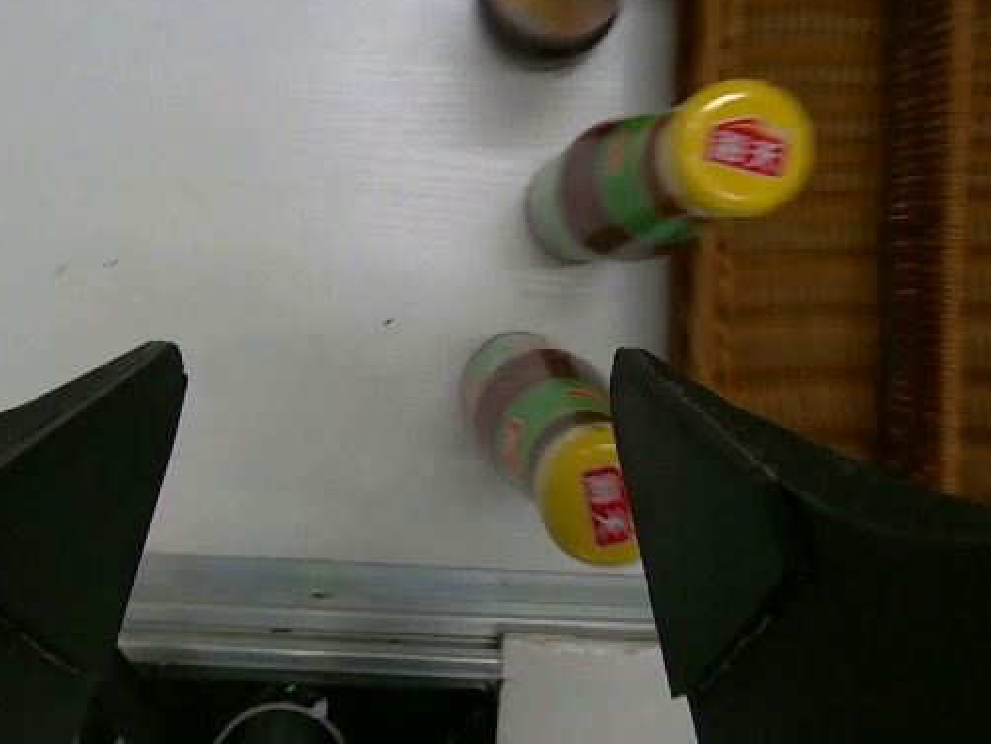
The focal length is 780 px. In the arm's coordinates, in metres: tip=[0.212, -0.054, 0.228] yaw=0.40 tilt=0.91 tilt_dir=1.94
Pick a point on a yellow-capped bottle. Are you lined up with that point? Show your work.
Yellow-capped bottle: at (634, 186)
Spot straight below the gripper: (395, 325)
Gap right in the image ~ 0.066 m
Gap up in the image ~ 0.044 m
Image right, in the arm's axes = (cos(yaw), sin(yaw)) = (cos(0.40), sin(0.40)) = (0.921, 0.389)
Image up, in the arm's axes = (-sin(yaw), cos(yaw)) = (-0.389, 0.921)
Move = gap right * image right + gap up * image up = 0.066 * (0.921, 0.389) + 0.044 * (-0.389, 0.921) = (0.044, 0.066) m
Target = tip + move = (0.212, -0.054) + (0.044, 0.066) = (0.256, 0.012) m
Distance to move = sqrt(0.044**2 + 0.066**2) = 0.079 m
Lined up (within 0.02 m)? 0.079 >= 0.02, so no
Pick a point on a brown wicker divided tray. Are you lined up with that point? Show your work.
Brown wicker divided tray: at (879, 318)
Spot straight below the gripper: (395, 325)
Gap right in the image ~ 0.228 m
Gap up in the image ~ 0.003 m
Image right, in the arm's axes = (cos(yaw), sin(yaw)) = (cos(0.40), sin(0.40)) = (0.921, 0.389)
Image up, in the arm's axes = (-sin(yaw), cos(yaw)) = (-0.389, 0.921)
Move = gap right * image right + gap up * image up = 0.228 * (0.921, 0.389) + 0.003 * (-0.389, 0.921) = (0.209, 0.091) m
Target = tip + move = (0.212, -0.054) + (0.209, 0.091) = (0.421, 0.037) m
Distance to move = sqrt(0.209**2 + 0.091**2) = 0.228 m
Lined up (within 0.02 m)? 0.228 >= 0.02, so no
